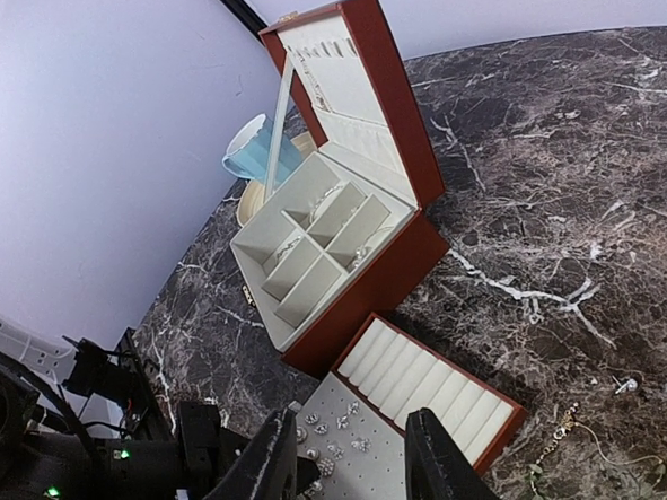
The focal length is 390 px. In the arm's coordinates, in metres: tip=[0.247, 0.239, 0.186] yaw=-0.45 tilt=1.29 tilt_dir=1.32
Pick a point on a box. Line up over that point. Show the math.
Box: pixel (339, 246)
Where the gripper would land: (512, 474)
Offset right in the image ≈ -0.118 m
Offset up in the image ≈ 0.240 m
Image right, in the arm's axes = (cos(yaw), sin(yaw)) = (cos(-0.45), sin(-0.45)) = (0.900, -0.435)
Image up, in the arm's axes = (-sin(yaw), cos(yaw)) = (0.435, 0.900)
Move = offset right × image right + offset up × image up = -0.118 × (0.900, -0.435) + 0.240 × (0.435, 0.900) = (-0.002, 0.267) m
New position = tip + move = (0.247, 0.239) + (-0.002, 0.267) = (0.245, 0.506) m
Distance to move = √((-0.002)² + 0.267²) = 0.267 m
Lined up already (within 0.02 m)? 0.267 ≥ 0.02, so no
